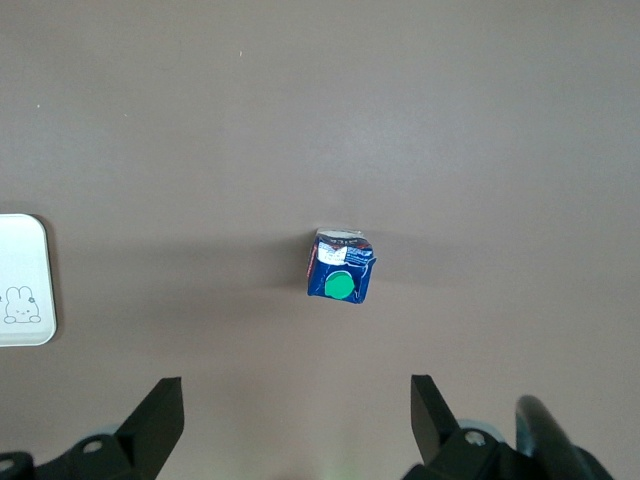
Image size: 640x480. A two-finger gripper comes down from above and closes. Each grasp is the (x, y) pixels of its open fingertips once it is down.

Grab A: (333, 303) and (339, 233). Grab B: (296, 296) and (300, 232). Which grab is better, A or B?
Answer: A

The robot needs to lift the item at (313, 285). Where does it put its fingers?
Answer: [[305, 264], [376, 276]]

